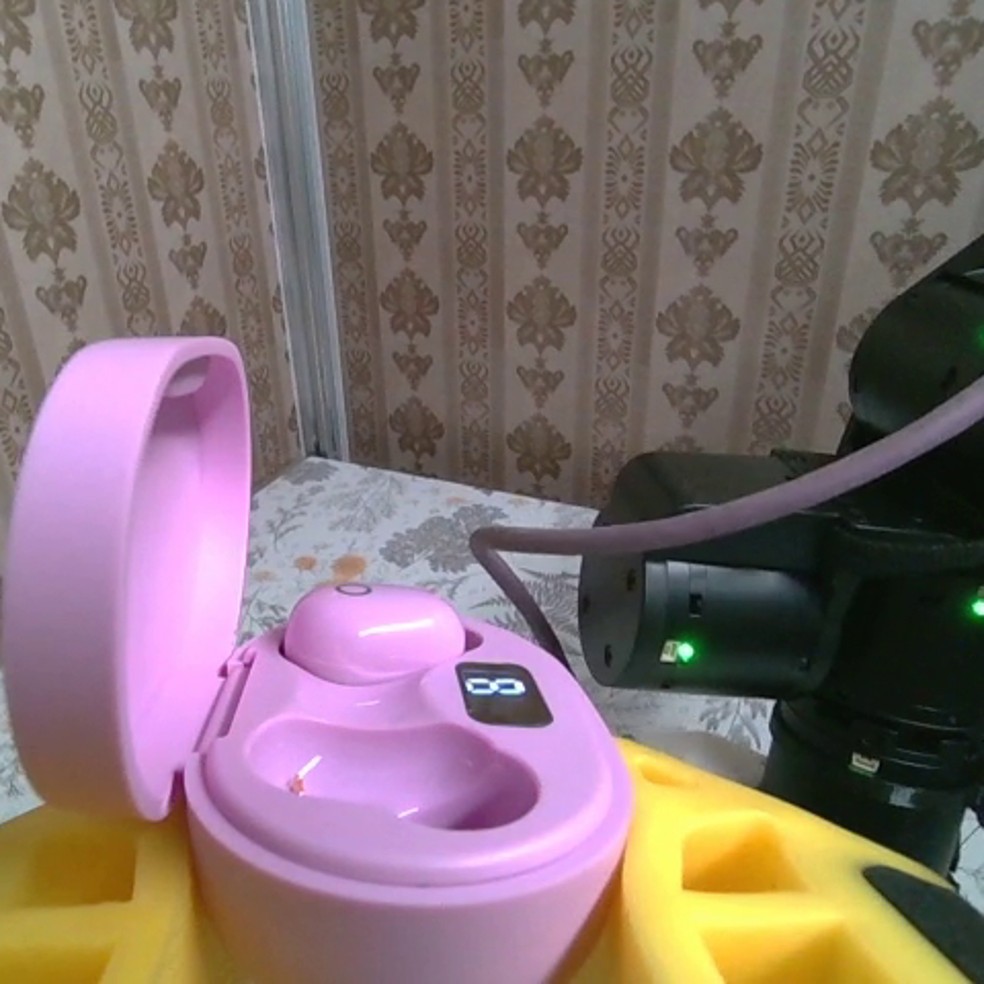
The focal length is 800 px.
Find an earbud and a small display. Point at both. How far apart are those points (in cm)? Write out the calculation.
Earbud: at (351, 634), depth ≈ 8.7 cm
Small display: at (501, 695), depth ≈ 8.1 cm
Difference across the image ≈ 1.6 cm
Depth difference = 8.7 − 8.1 = 0.6 cm
Total distance = √(difference across the image² + depth difference²) = √(1.6² + 0.6²) = 1.7 cm
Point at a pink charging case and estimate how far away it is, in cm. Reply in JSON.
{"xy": [402, 784], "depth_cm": 7.1}
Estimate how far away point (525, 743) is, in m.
0.071
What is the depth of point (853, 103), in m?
0.562
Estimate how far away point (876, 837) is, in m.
0.238
